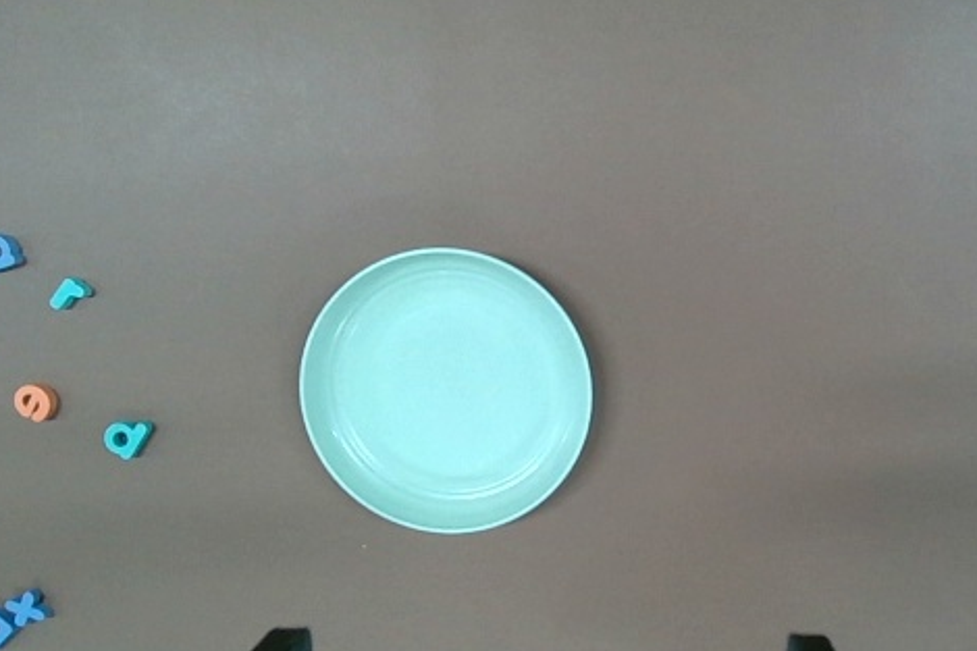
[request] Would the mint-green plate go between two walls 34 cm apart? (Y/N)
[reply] Y.
